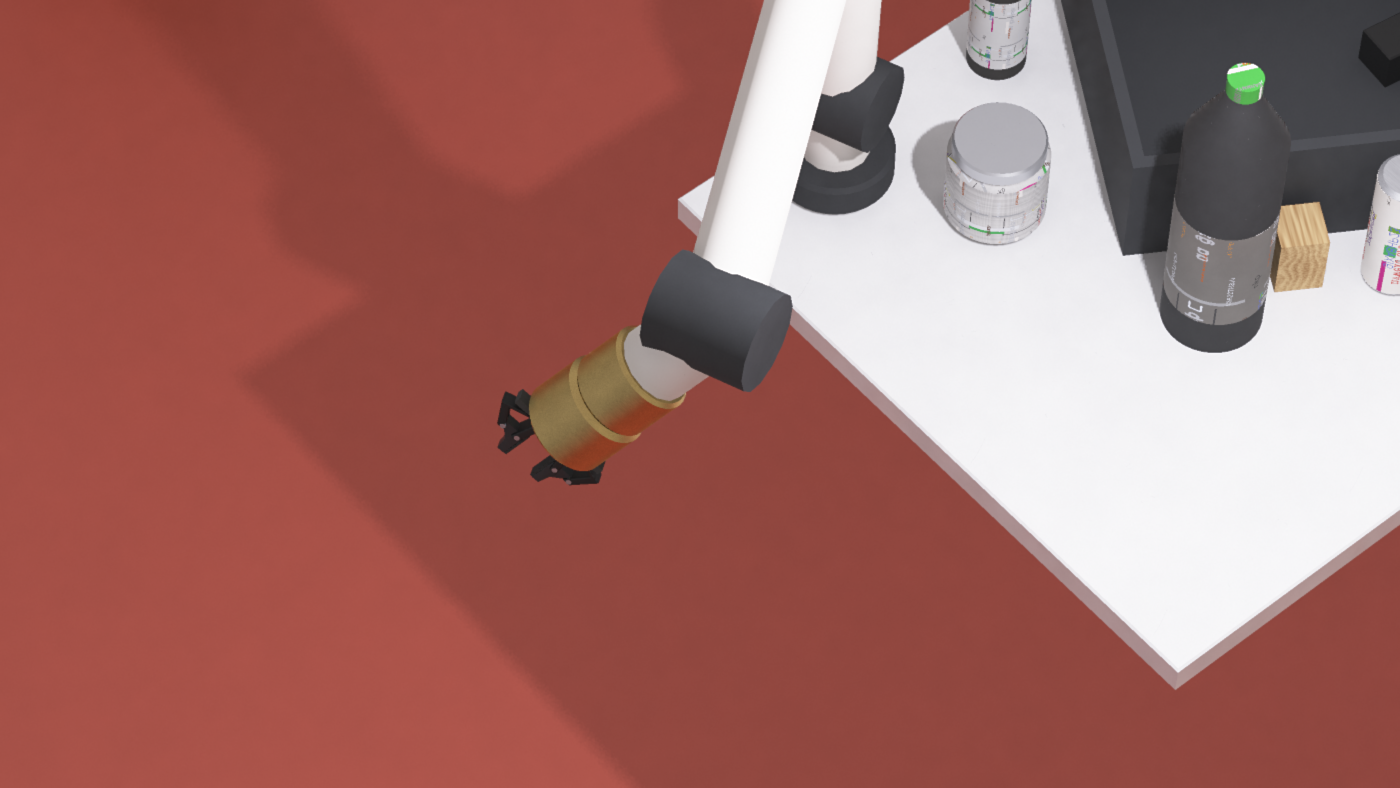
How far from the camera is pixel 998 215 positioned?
4206 mm

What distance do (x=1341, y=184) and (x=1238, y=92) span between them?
0.285 meters

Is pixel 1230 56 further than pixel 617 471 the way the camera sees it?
No

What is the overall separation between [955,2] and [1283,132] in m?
1.542

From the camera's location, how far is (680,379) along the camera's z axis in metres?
3.713

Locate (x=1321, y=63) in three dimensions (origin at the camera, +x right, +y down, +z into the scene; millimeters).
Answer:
(549, -292, 4363)

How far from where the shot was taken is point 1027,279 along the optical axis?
4223 millimetres

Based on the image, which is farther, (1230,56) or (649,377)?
(1230,56)

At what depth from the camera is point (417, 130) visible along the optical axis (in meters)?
5.403

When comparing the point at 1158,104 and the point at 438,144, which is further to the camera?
the point at 438,144

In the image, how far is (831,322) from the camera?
419.5 centimetres

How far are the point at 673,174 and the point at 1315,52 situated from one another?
3.783ft

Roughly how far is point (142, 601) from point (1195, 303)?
1367mm

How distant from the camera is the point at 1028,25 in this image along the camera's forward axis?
432.0cm

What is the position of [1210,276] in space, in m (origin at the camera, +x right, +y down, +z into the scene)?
(0.423, -0.097, 4.095)

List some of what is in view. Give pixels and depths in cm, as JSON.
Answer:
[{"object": "jar", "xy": [997, 173], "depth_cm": 416.9}]

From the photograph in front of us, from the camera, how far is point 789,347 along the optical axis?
523.2 centimetres

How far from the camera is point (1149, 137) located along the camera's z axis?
14.147 ft
